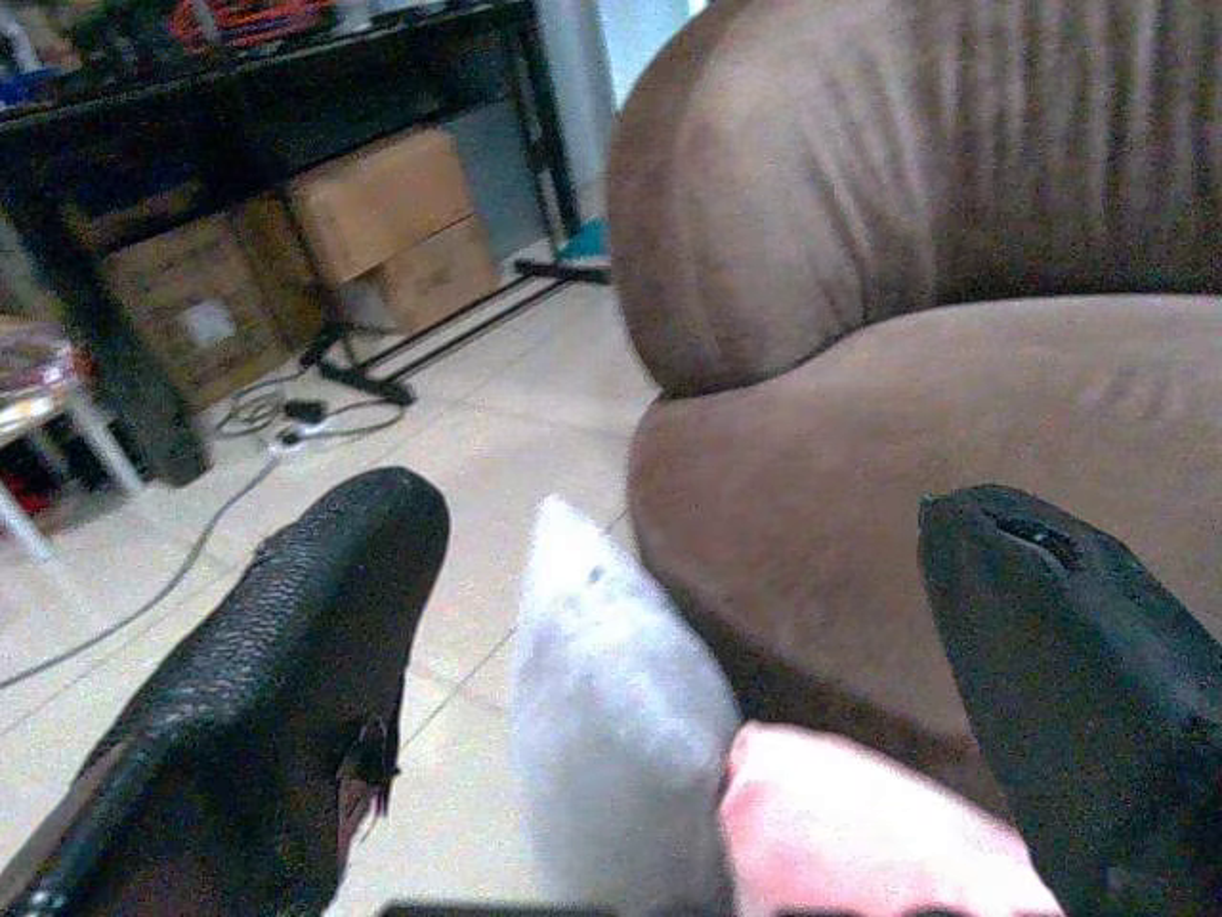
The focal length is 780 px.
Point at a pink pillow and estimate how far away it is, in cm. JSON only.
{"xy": [829, 826], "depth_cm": 38.3}
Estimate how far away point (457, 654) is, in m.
1.018
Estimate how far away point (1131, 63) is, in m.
0.646
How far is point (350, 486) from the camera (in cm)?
8.9
